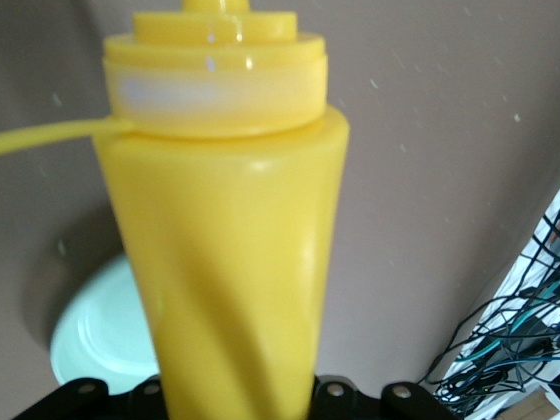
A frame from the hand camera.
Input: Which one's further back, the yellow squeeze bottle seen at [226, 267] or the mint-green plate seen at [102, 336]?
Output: The mint-green plate.
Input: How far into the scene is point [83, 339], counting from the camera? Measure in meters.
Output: 0.252 metres.
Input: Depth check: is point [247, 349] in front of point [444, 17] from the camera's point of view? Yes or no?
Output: Yes.
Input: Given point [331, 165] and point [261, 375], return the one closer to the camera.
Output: Point [261, 375].
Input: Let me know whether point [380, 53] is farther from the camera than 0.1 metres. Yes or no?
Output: Yes.
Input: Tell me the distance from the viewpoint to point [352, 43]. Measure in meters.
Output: 0.222 metres.
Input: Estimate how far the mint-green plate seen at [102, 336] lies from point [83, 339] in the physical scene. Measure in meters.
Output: 0.015 metres.
